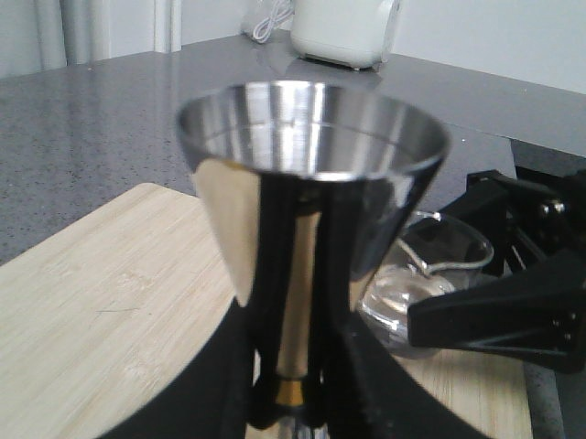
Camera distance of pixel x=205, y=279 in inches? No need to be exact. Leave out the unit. 10
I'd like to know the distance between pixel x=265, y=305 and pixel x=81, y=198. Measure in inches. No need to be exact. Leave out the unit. 13
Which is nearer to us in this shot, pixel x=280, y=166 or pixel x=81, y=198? pixel x=280, y=166
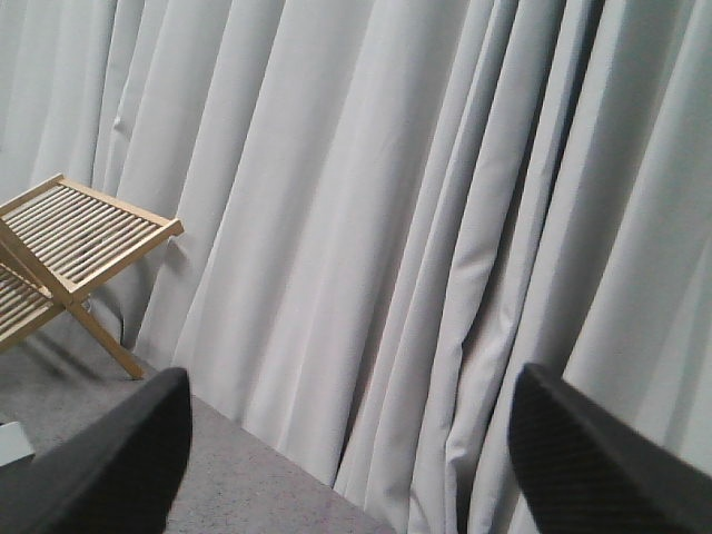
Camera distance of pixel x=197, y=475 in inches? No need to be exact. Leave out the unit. 27
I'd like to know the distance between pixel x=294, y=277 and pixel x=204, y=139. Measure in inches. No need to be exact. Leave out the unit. 12
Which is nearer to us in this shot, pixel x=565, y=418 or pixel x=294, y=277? pixel x=565, y=418
